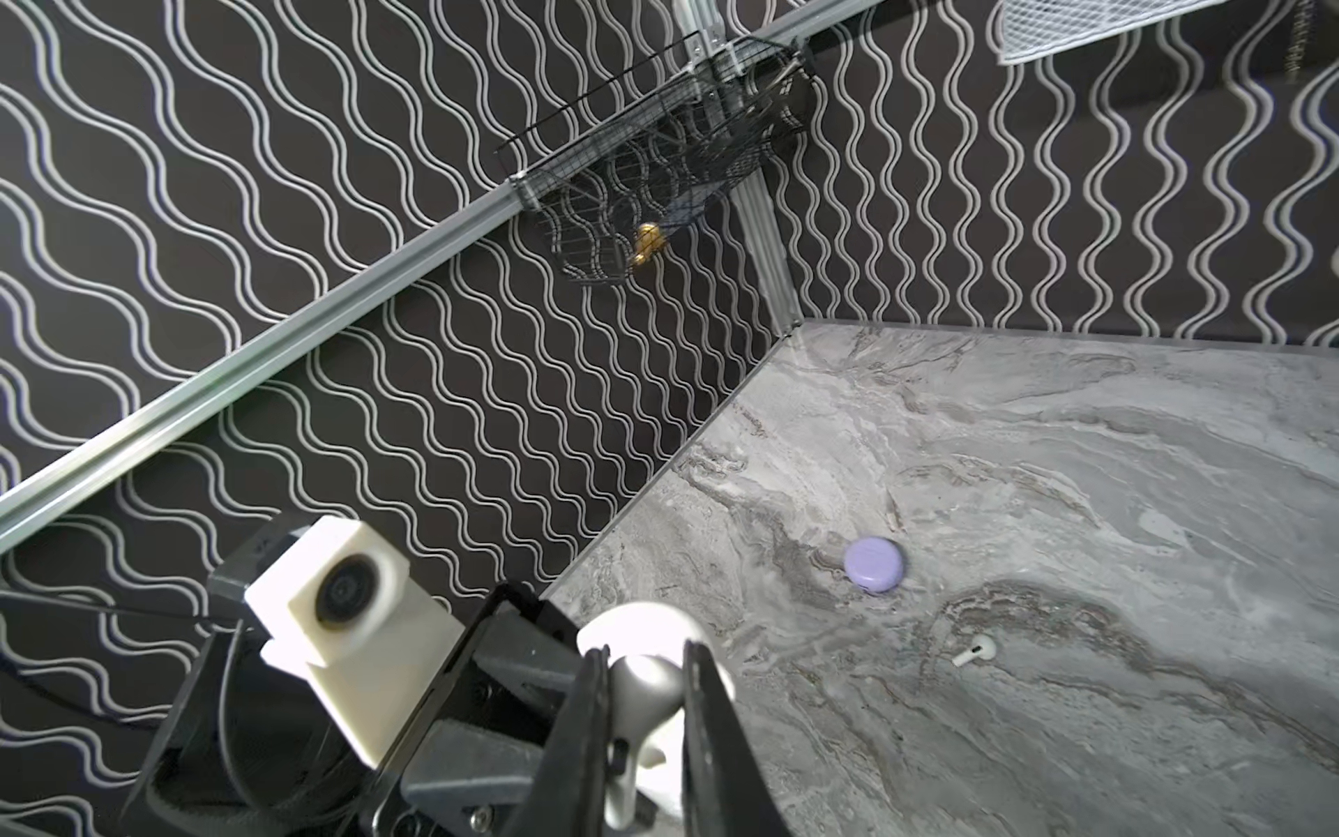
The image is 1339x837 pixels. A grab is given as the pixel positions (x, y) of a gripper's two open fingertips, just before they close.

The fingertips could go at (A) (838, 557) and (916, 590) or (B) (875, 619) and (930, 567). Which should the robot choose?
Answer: A

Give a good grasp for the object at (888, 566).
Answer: [[837, 576], [915, 564]]

